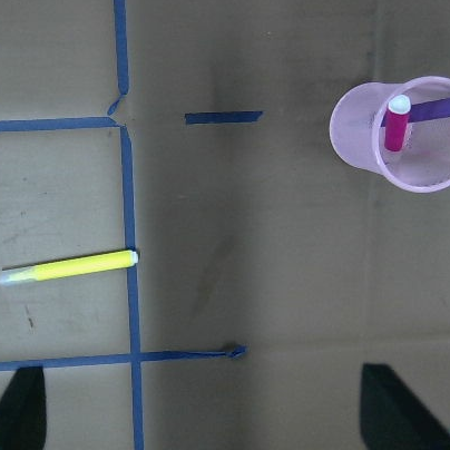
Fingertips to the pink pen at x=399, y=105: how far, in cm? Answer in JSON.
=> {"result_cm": 29.2}
